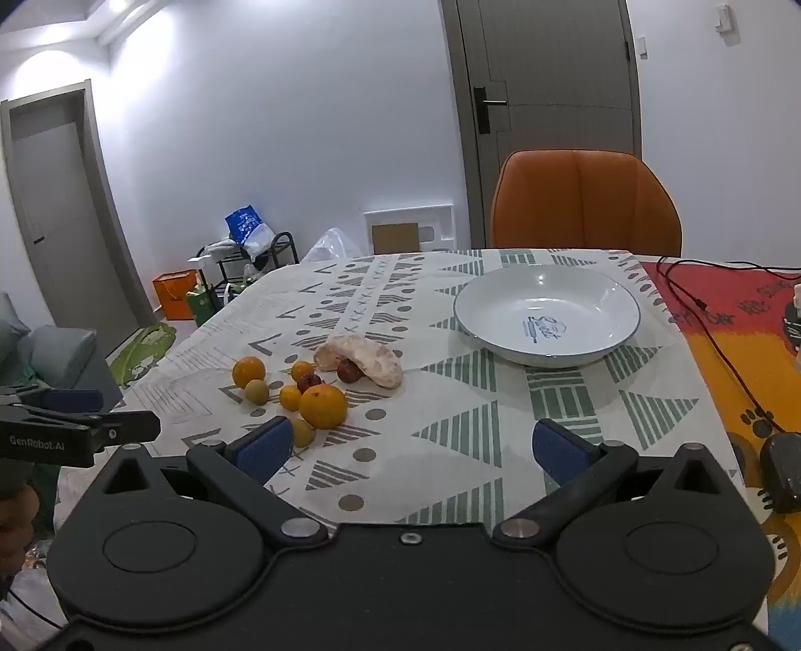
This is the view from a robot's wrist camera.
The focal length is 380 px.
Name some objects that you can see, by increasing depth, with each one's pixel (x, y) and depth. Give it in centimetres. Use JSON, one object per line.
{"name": "small yellow fruit", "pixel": [303, 433], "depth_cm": 30.1}
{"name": "orange fruit", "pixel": [323, 406], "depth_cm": 31.0}
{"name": "small yellow fruit", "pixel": [290, 396], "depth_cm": 34.2}
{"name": "dark red fruit", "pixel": [305, 382], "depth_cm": 35.5}
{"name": "small yellow fruit", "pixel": [256, 391], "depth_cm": 35.5}
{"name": "beige flat bread", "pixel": [374, 359], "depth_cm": 36.9}
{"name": "dark red fruit", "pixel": [348, 371], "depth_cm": 37.0}
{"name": "orange fruit", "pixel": [246, 369], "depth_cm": 37.1}
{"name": "orange fruit", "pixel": [300, 368], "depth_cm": 37.6}
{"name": "white enamel plate", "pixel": [541, 316], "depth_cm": 42.2}
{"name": "orange leather chair", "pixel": [543, 199], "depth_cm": 77.3}
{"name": "gray door", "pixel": [542, 74], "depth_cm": 132.9}
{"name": "white plastic bag", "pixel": [334, 244], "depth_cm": 178.5}
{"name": "white plastic bag", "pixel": [262, 238], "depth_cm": 190.8}
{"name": "white plastic bag", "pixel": [221, 250], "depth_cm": 194.5}
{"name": "orange box", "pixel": [171, 289], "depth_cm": 221.7}

